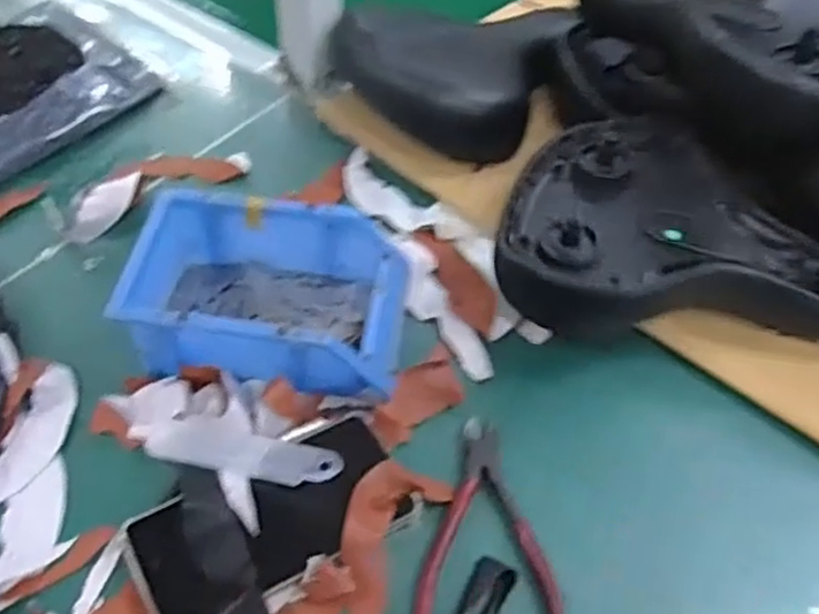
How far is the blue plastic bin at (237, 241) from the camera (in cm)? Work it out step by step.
Opposite edges: (116, 283), (404, 317)
Real size: about 19.3 cm
Apparent size = sqrt((404 - 116)^2 + (317 - 283)^2) = 290 px
Focal length: about 790 px
Distance from the camera = focal length * real size / apparent size = 790 * 19.3 / 290 = 52.6 cm
